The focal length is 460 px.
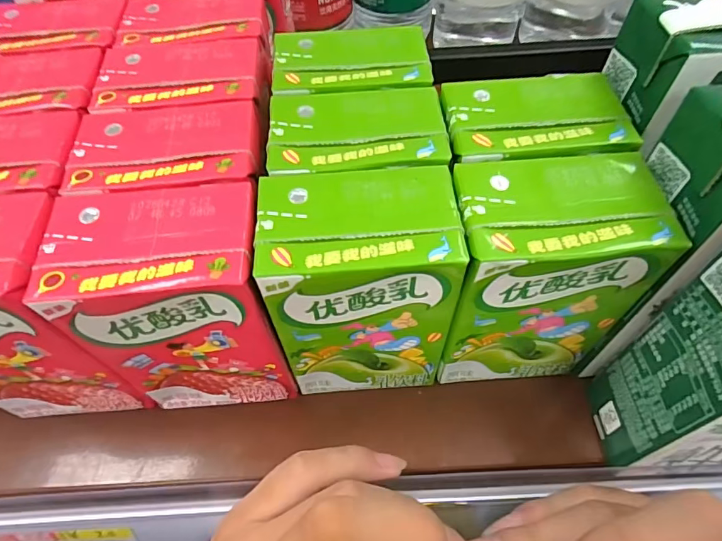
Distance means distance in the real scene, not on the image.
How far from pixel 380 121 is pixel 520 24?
265 mm

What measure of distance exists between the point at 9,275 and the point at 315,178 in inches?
3.68

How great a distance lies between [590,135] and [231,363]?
155mm

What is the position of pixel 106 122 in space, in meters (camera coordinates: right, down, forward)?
(-0.094, -0.055, 0.171)

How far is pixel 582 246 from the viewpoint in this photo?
0.14 m

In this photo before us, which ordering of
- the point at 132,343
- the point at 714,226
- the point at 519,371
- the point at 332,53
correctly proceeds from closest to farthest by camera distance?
1. the point at 714,226
2. the point at 132,343
3. the point at 332,53
4. the point at 519,371

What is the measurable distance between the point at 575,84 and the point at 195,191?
0.14 m

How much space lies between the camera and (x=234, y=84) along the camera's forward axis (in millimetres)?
179

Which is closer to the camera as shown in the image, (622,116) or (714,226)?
(714,226)

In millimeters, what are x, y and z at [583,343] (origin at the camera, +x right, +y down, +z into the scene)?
(92, 30, 192)

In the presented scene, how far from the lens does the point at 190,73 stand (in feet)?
0.61

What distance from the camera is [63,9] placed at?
0.711 feet

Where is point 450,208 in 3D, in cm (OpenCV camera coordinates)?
(2.8, -1.9, 14.4)

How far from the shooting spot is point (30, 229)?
142 millimetres

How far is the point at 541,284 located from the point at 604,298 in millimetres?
29

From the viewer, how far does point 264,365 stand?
18.2 centimetres

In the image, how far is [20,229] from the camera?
14.2cm

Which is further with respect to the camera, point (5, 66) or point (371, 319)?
point (5, 66)

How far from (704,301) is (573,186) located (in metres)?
0.05

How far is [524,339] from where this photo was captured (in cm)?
18.9

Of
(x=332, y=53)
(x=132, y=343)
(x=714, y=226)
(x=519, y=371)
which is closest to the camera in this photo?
(x=714, y=226)

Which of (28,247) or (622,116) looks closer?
(28,247)

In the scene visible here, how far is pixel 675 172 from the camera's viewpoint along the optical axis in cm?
14.7
